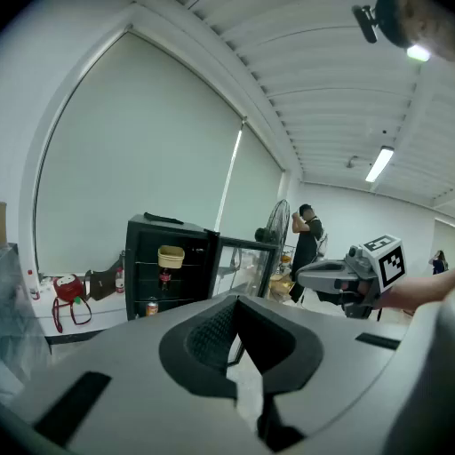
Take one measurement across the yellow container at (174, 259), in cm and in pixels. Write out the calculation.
True size ≈ 10.6 cm
Edge pixels: (158, 255), (183, 258)
Size in the image = √((183 - 158)² + (258 - 255)²) = 25 px
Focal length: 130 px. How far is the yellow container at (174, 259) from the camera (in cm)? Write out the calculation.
Distance from the camera = focal length · true size / size in the image = 130 · 10.6 / 25 = 55.1 cm
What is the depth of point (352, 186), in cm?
290.9
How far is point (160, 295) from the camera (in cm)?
65.2
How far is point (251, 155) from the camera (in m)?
2.055
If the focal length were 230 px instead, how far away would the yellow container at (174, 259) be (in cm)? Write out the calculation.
Distance from the camera = focal length · true size / size in the image = 230 · 10.6 / 25 = 97.5 cm
